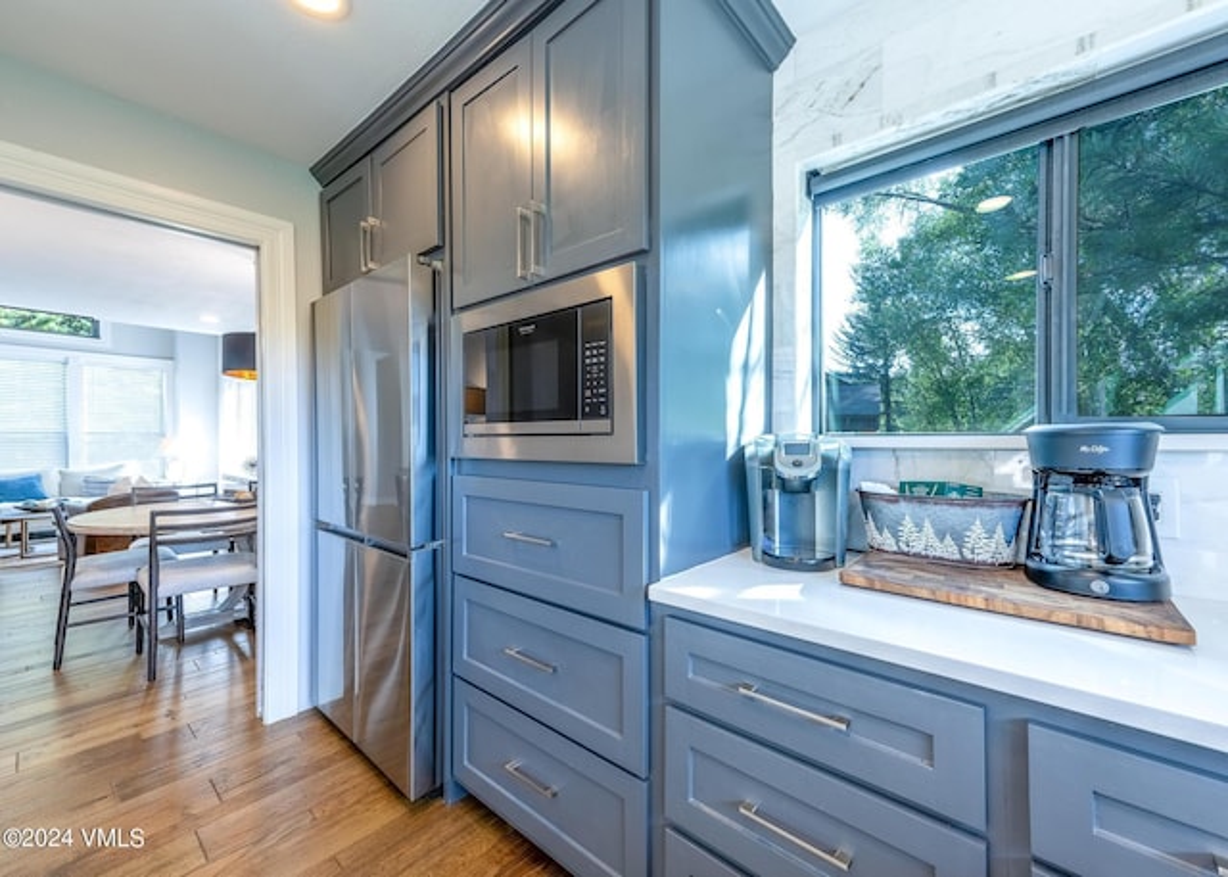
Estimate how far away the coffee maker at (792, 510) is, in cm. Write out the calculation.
Edges: (798, 433), (798, 570)
Actual size ≈ 34.8 cm
Size in the image = 570 − 433 = 137 px
Focal length ≈ 530 px
Distance = focal length × actual size / size in the image = 530 × 34.8 / 137 = 134.6 cm
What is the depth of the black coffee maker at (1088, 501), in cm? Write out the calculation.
Edges: (1103, 421), (1103, 600)
Actual size ≈ 33.4 cm
Size in the image = 600 − 421 = 179 px
Distance = focal length × actual size / size in the image = 530 × 33.4 / 179 = 98.9 cm
